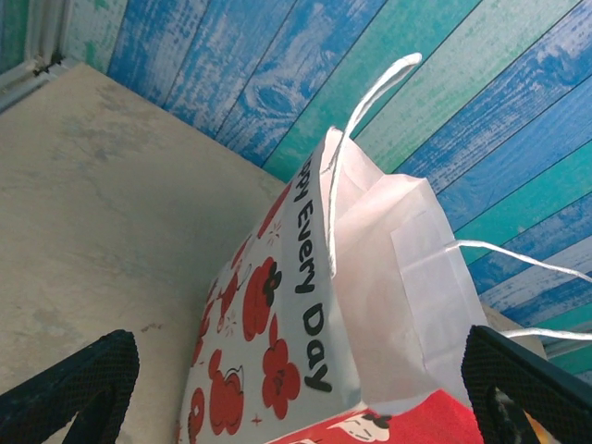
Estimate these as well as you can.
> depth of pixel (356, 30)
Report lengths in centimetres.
48.7 cm
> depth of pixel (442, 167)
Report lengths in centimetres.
61.5 cm
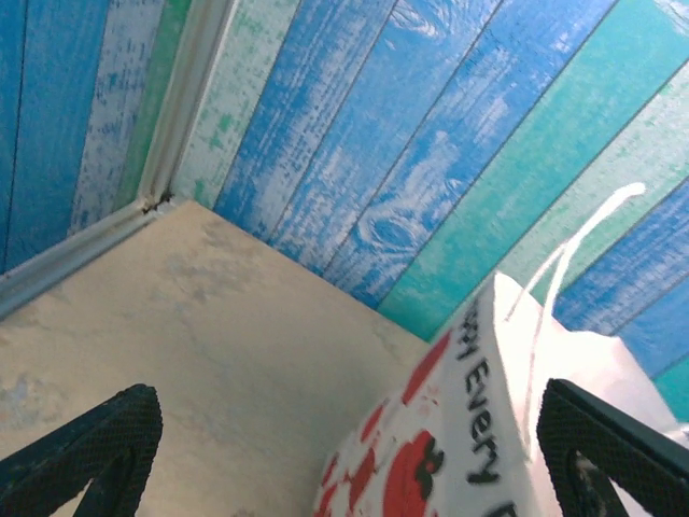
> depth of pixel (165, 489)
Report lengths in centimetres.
32.3 cm
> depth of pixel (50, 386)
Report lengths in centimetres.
33.6 cm
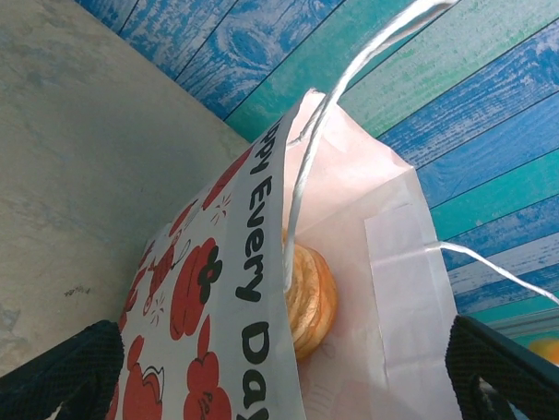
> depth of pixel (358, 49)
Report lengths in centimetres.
48.2 cm
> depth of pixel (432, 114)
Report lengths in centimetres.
53.5 cm
